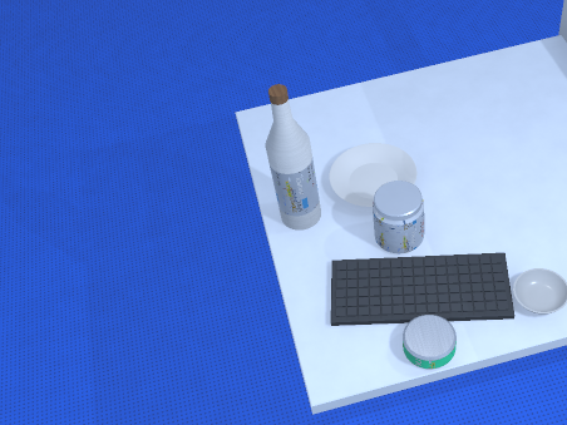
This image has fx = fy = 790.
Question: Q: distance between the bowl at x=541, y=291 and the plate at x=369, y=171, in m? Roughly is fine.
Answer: 0.4

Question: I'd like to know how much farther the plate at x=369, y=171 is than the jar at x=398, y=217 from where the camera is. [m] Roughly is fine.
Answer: 0.2

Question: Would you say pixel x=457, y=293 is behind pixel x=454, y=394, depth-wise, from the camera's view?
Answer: no

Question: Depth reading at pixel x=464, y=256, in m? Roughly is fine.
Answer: 1.3

